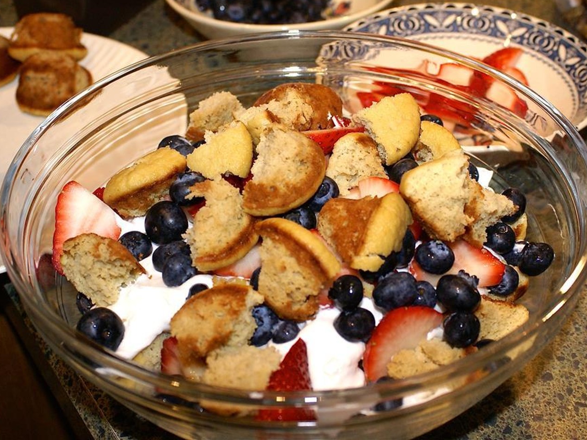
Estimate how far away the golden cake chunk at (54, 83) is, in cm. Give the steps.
Edge pixels: (18, 82), (92, 82)
True size: about 4.4 cm
Size in the image = 92 - 18 = 74 px
Focal length: about 810 px
Distance from the camera = focal length * true size / size in the image = 810 * 4.4 / 74 = 48.2 cm
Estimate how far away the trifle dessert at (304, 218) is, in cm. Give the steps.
Edge pixels: (52, 249), (552, 249)
True size: about 17.0 cm
Size in the image = 552 - 52 = 500 px
Distance from the camera = focal length * true size / size in the image = 810 * 17.0 / 500 = 27.5 cm
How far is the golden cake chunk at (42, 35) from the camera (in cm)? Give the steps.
Edge pixels: (7, 50), (86, 47)
True size: about 4.8 cm
Size in the image = sqrt((86 - 7)^2 + (50 - 47)^2) = 79 px
Distance from the camera = focal length * true size / size in the image = 810 * 4.8 / 79 = 49.2 cm
